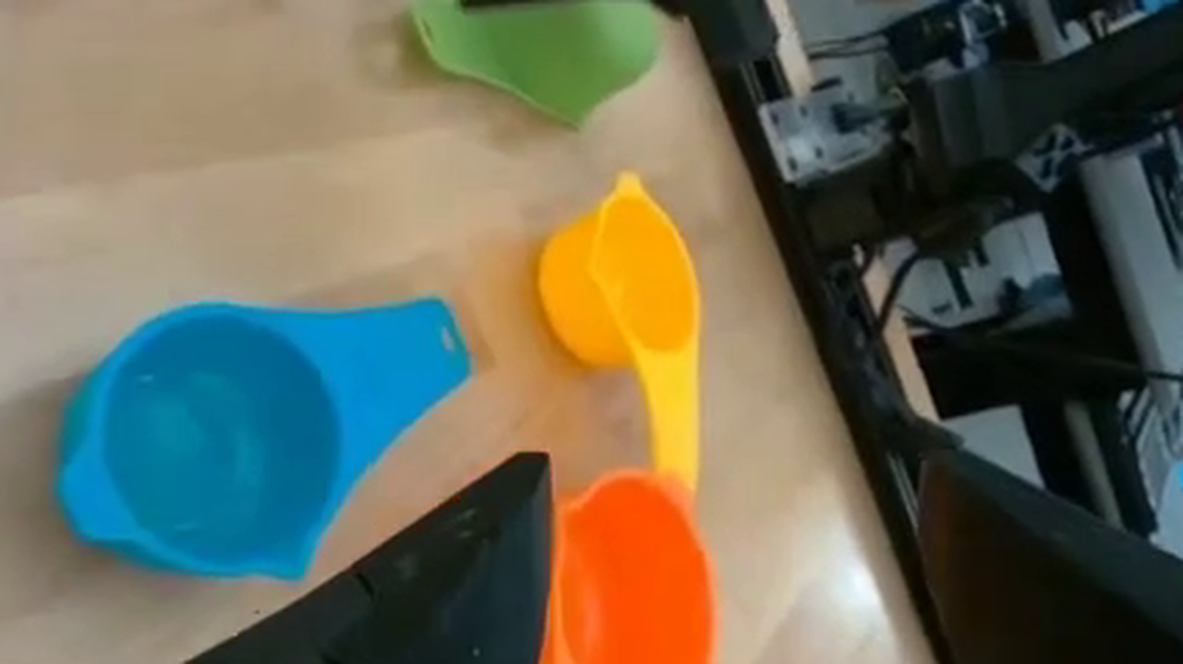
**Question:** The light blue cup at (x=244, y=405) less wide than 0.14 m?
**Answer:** Yes

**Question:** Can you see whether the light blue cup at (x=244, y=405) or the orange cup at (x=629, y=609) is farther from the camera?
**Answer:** The orange cup

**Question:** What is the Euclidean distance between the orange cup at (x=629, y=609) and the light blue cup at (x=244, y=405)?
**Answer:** Approximately 6.4 in

